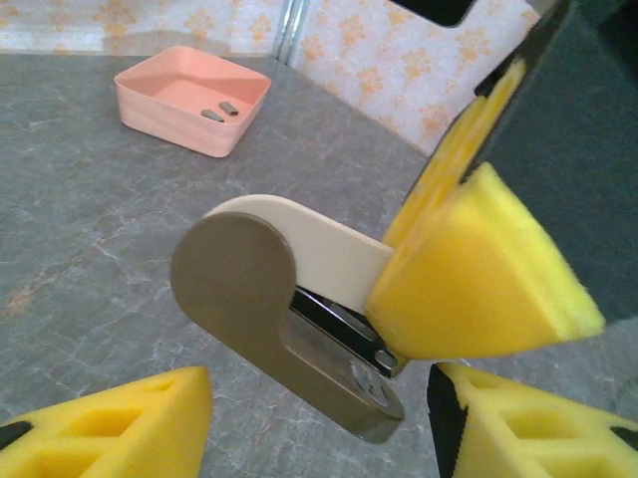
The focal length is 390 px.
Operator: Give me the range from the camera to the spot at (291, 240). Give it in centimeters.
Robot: 8.1
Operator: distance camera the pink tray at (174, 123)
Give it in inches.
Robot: 15.5
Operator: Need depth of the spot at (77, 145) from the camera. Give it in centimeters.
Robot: 35.5
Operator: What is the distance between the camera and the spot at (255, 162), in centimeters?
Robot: 43.6
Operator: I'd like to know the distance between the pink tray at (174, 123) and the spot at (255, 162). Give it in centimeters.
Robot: 9.2
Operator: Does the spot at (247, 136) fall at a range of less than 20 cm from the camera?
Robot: No
